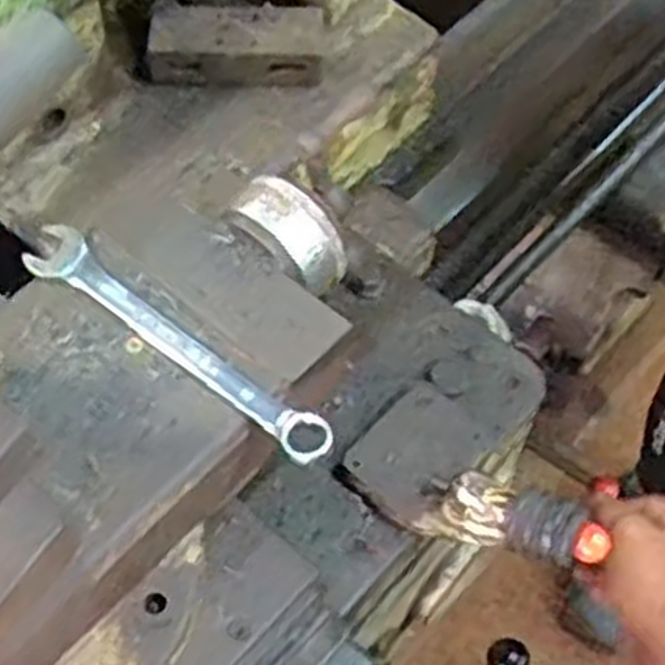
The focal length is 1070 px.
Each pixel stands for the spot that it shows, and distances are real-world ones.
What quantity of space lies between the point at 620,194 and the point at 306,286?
0.84 metres

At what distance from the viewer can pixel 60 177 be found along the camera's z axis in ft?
2.17

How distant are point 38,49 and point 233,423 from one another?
0.20 metres

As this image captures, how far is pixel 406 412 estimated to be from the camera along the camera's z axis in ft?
1.98

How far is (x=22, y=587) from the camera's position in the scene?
0.42 m

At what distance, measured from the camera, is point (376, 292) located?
66.4 centimetres

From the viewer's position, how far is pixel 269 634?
20.26 inches

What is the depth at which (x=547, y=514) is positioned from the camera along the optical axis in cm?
55.2

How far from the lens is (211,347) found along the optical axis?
507mm

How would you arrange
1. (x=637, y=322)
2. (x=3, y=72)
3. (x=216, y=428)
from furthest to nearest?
(x=637, y=322) > (x=216, y=428) > (x=3, y=72)

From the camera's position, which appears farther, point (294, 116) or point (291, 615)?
point (294, 116)

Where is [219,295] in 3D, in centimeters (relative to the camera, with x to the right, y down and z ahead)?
(-5.5, -1.8, 52.1)

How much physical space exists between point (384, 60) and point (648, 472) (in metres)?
0.84

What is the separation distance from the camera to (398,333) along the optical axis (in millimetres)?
653

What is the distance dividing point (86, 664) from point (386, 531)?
0.18 meters

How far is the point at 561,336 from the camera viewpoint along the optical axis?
1.55 meters

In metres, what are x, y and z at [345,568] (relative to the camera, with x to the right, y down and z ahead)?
(0.007, 0.128, 0.576)

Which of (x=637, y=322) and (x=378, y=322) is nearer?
(x=378, y=322)

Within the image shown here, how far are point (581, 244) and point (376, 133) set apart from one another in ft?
2.23

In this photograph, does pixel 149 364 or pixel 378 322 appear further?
pixel 378 322

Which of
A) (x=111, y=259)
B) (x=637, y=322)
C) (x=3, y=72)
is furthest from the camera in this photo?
(x=637, y=322)

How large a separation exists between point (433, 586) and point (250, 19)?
0.39 meters

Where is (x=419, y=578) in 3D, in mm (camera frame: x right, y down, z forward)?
(57, 161, 698)
